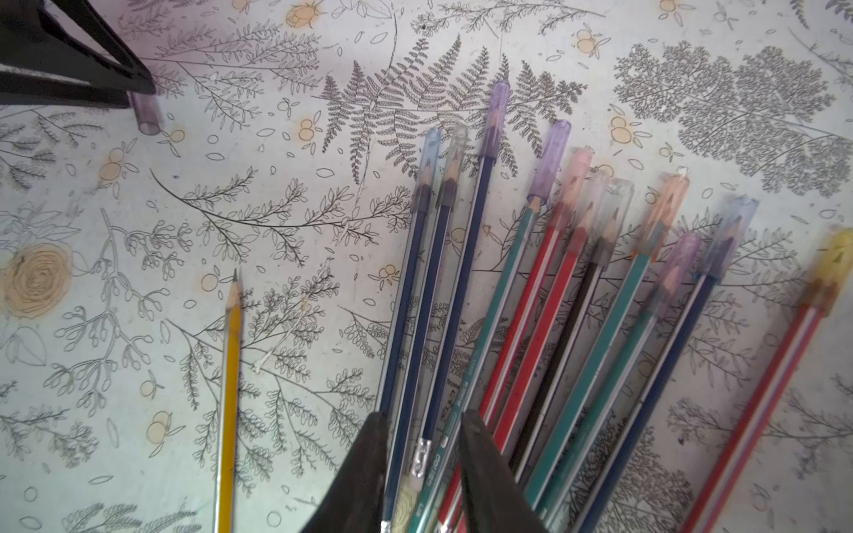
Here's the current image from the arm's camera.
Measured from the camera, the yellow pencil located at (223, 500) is 0.135 metres away.
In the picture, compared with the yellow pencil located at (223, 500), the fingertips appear higher.
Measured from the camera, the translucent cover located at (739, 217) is 0.159 metres away.
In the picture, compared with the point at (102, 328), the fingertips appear lower.
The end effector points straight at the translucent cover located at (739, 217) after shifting 0.168 metres to the right and 0.037 metres up.
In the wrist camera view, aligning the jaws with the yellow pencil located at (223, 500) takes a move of 0.090 metres to the left and 0.062 metres down.
